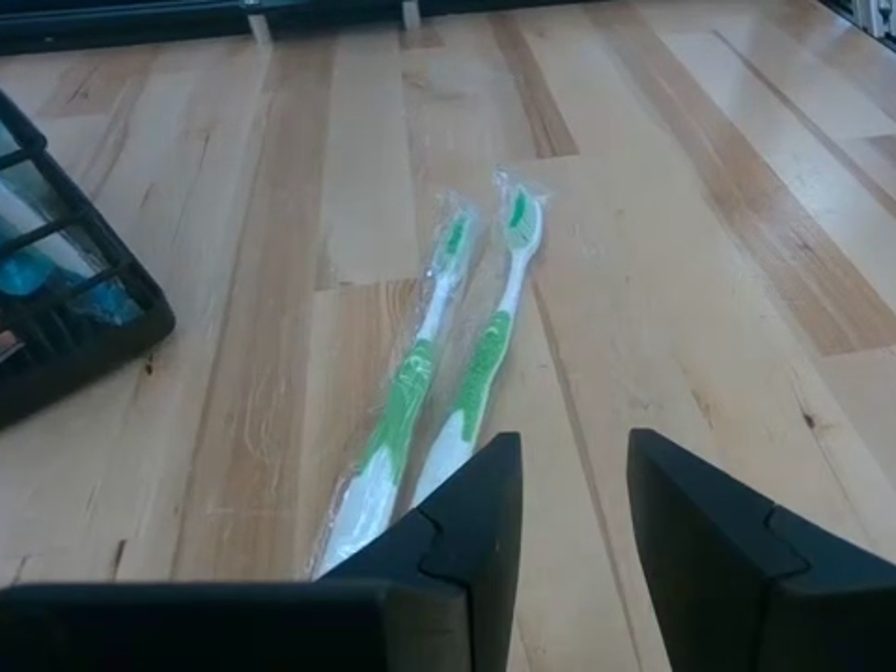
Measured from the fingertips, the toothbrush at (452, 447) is 8 cm away.
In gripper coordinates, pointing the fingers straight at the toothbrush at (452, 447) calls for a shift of 3 cm left and 4 cm down.
